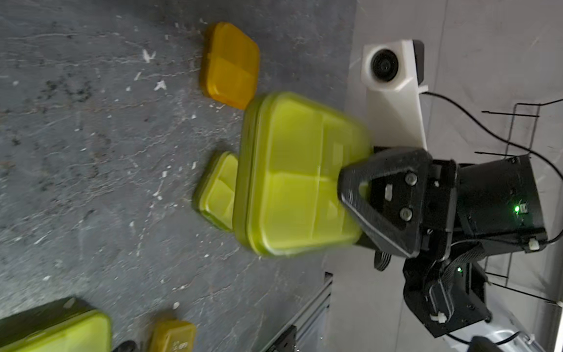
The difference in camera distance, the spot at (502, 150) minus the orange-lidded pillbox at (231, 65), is 11.7 inches.
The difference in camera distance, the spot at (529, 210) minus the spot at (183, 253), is -4.2 inches.
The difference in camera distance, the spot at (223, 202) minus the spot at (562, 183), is -9.0 inches.
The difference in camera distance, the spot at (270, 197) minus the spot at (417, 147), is -2.9 inches.
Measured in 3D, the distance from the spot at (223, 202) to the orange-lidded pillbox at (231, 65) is 5.2 inches.
